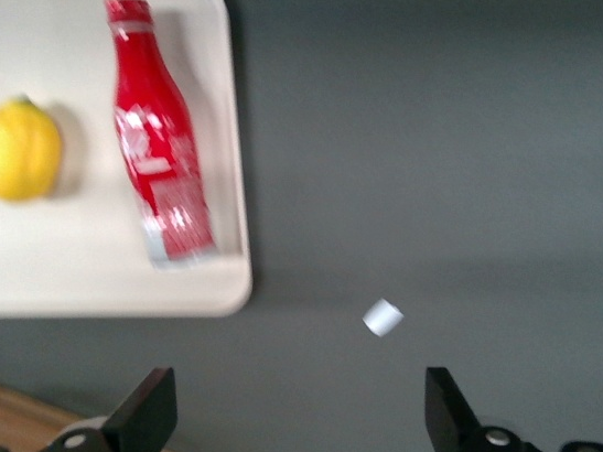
pixel of the small white scrap: (383, 318)
depth reading for the point at (200, 355): 39 centimetres
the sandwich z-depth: not found
